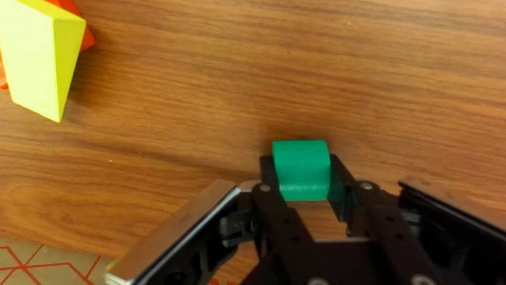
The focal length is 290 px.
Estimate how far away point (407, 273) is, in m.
0.07
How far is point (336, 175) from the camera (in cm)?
14.5
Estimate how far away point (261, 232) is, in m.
0.11
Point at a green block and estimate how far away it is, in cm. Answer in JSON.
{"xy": [301, 155], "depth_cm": 15.5}
